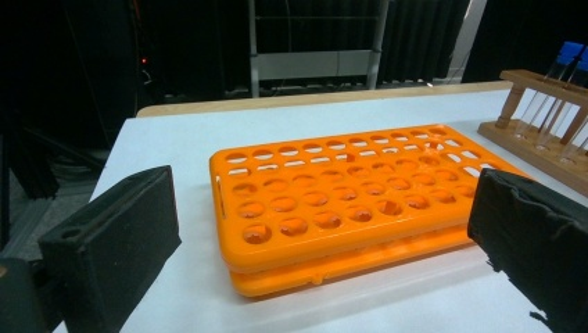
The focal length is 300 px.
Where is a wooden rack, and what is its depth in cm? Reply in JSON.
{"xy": [570, 172], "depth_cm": 31.0}
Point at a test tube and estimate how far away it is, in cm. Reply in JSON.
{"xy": [570, 50], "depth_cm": 31.2}
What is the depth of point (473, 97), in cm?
53.5
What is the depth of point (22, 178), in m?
1.151
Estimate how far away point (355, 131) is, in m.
0.409
